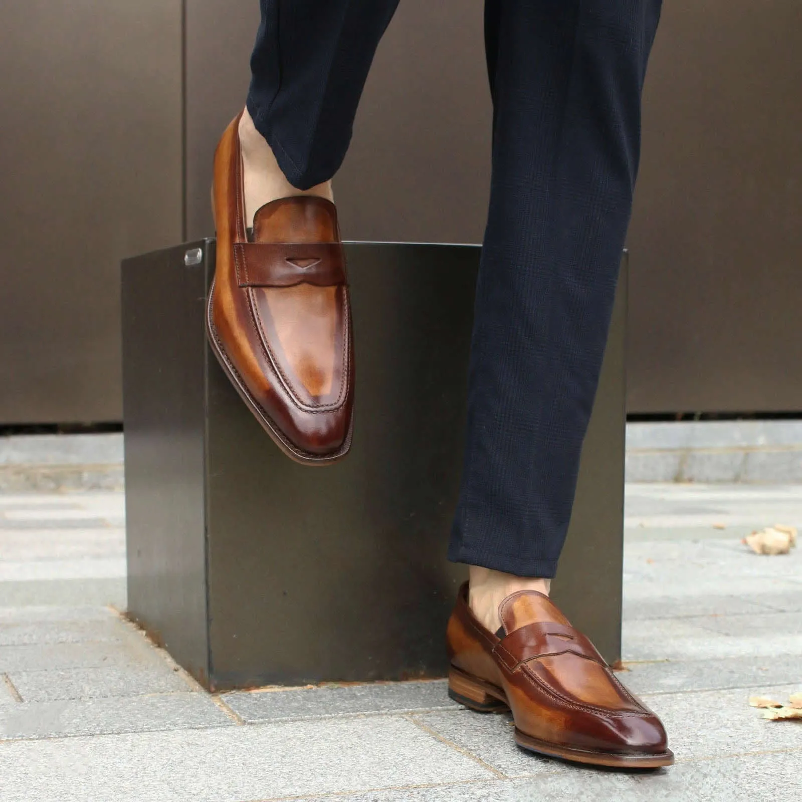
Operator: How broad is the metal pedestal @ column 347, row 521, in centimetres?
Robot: 37.9 centimetres
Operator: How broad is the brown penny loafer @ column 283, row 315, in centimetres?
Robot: 11.2 centimetres
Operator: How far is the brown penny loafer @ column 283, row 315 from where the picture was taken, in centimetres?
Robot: 133.5 centimetres
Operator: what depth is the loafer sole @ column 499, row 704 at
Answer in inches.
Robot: 55.0 inches
